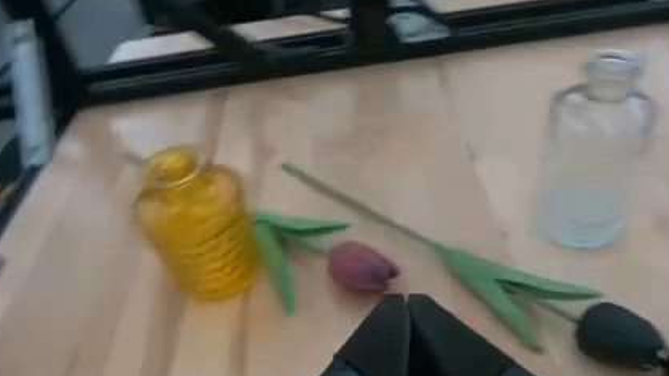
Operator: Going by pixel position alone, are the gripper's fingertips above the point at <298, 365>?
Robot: yes
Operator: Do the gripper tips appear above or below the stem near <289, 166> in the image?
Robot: below
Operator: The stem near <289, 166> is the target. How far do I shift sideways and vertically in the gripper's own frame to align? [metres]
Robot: left: 0.076 and down: 0.060
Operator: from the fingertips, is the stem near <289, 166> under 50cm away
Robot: yes
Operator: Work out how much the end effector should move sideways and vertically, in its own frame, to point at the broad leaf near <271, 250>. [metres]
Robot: left: 0.076 and down: 0.095
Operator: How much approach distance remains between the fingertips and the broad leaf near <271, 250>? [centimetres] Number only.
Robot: 24.8
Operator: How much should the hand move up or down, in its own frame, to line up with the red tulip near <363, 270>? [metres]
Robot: down: 0.089
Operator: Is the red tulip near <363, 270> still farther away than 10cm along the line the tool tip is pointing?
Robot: yes
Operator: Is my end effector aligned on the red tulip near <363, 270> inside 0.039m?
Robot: no
